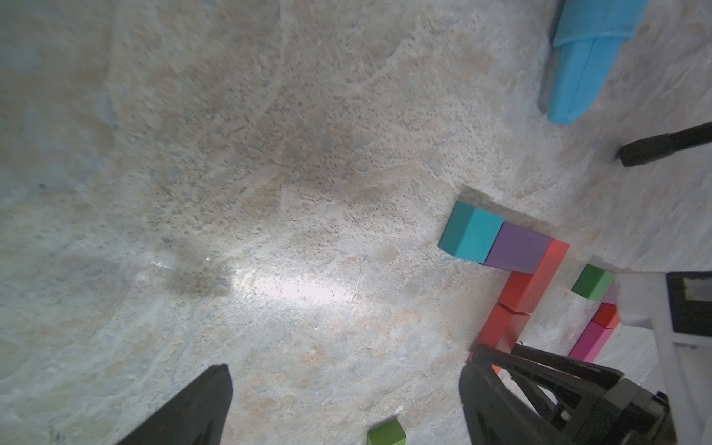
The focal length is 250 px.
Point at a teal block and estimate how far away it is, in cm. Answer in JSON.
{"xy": [471, 231], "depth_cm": 14.5}
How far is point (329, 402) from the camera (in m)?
0.169
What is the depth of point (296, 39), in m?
0.093
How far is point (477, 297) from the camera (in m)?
0.194
